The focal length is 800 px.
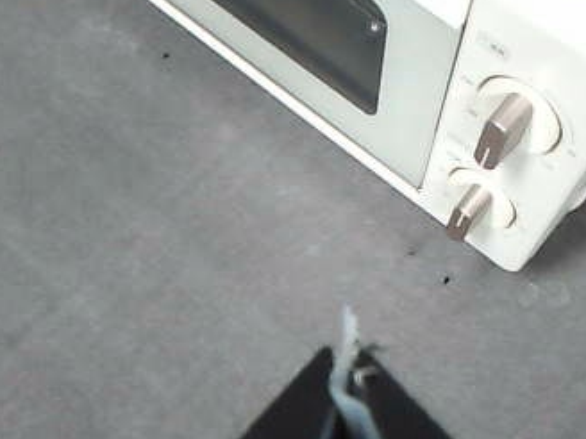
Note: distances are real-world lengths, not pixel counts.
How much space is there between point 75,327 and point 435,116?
21.6 cm

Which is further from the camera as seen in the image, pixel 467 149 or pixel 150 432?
pixel 150 432

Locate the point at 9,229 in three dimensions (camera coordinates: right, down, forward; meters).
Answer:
(-0.153, 0.005, 0.449)

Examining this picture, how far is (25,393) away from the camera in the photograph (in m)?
0.412

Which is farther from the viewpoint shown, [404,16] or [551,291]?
[551,291]

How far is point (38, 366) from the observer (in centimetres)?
41.8

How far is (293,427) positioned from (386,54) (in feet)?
0.854

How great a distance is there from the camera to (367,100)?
0.382 m

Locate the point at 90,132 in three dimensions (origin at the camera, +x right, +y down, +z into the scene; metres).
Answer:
(-0.116, -0.050, 0.473)

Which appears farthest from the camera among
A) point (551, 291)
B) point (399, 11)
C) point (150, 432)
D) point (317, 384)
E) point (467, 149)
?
point (551, 291)

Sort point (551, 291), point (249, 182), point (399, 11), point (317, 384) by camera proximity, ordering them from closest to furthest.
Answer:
point (317, 384), point (399, 11), point (551, 291), point (249, 182)

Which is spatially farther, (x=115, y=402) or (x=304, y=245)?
(x=304, y=245)

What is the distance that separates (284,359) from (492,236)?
4.87 inches

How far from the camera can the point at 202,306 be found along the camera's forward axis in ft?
1.410

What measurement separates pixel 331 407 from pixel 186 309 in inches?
12.86

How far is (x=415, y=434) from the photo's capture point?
0.320 feet

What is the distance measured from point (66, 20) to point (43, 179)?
10.9 cm

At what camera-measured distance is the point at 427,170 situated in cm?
38.1

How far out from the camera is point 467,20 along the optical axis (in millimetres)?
286

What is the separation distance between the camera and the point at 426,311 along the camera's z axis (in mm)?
426

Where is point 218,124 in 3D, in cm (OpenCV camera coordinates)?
(-4.3, -5.6, 47.5)

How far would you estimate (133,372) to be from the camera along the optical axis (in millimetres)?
416

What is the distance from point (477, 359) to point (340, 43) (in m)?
0.178
